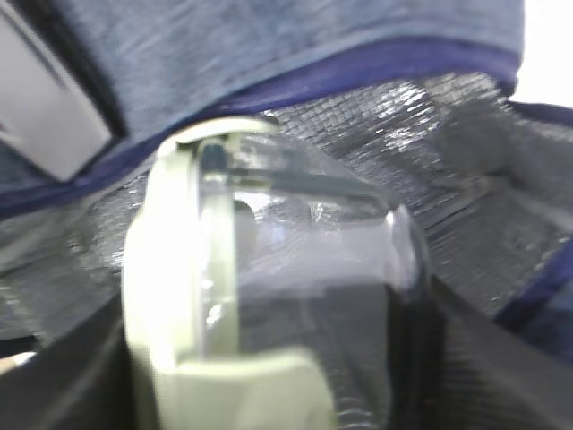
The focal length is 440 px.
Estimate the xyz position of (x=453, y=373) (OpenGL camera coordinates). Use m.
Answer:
(0.030, -0.032, -0.081)

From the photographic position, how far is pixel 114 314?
9.0cm

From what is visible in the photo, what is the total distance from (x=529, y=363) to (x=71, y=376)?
0.243 feet

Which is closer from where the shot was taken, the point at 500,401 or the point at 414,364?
the point at 500,401

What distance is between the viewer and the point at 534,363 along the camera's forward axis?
0.240ft

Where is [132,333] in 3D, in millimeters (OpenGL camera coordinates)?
(-29, -25, -83)

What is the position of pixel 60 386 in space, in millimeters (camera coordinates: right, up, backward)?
(-34, -28, -66)

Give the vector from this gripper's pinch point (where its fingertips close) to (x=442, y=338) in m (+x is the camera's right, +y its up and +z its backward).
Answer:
(0.031, -0.002, 0.035)

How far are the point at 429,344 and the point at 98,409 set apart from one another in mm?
63

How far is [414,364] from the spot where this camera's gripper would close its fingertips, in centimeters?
3.8

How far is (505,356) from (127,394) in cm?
6.7

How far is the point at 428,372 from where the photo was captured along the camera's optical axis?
0.309 ft

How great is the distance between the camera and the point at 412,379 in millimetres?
102

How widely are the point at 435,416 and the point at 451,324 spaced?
0.067ft

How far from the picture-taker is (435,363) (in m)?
0.09

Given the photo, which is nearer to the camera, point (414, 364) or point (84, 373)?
point (84, 373)

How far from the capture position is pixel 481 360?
0.07 m

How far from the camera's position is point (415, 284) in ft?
0.34

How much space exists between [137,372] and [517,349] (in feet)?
0.23

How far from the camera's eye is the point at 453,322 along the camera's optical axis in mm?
87

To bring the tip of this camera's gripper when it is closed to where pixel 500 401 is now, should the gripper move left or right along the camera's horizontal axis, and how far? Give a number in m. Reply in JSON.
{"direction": "right", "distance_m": 0.032}

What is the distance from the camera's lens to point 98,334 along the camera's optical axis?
0.08 meters
